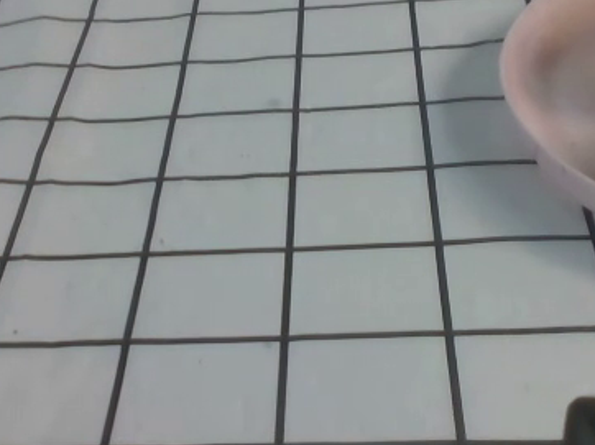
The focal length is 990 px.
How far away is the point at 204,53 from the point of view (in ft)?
1.422

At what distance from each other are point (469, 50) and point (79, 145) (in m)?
0.163

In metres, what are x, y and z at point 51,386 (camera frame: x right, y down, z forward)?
(-0.074, 0.049, 0.294)

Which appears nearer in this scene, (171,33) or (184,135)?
(184,135)

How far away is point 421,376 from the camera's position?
0.933ft

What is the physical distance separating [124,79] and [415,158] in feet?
0.447

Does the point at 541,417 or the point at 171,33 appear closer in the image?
the point at 541,417

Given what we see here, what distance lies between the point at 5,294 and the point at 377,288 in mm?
123

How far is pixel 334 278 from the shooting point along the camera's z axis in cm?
31.8

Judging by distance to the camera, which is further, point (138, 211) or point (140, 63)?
point (140, 63)

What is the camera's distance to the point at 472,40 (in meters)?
0.421

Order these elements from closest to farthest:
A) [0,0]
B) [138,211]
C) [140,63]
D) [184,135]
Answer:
[138,211], [184,135], [140,63], [0,0]

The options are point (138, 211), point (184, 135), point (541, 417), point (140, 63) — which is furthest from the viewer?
point (140, 63)

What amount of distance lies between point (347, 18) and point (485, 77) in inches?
3.06

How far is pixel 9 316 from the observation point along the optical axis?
0.318 meters

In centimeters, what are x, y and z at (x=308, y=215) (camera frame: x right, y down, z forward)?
(0.4, -0.2, 34.4)

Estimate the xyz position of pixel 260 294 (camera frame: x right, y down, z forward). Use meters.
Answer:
(-0.012, 0.023, 0.316)

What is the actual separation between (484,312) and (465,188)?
61 millimetres

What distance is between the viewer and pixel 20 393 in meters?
0.292

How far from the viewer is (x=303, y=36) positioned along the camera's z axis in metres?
0.437

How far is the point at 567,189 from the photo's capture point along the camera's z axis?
0.323m

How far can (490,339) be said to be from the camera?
0.961 feet

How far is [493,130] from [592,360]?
114mm
